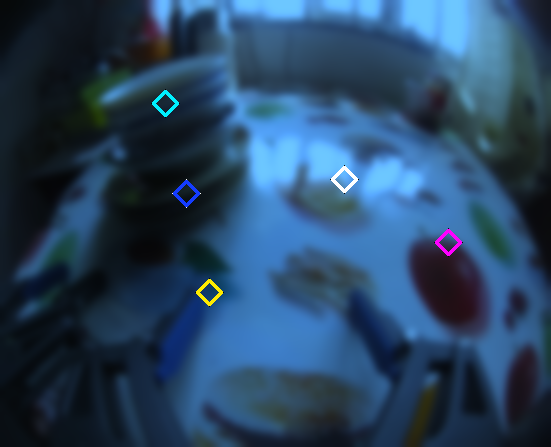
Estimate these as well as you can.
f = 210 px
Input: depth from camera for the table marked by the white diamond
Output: ~19.2 centimeters.
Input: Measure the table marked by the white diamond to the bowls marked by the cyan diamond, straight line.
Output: ~16.6 centimeters.
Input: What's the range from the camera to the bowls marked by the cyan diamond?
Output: ~10.1 centimeters.
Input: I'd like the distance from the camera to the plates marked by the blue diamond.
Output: ~13.2 centimeters.
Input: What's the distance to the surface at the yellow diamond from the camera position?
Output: ~12.3 centimeters.
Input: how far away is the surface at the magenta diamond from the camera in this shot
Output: ~14.2 centimeters.
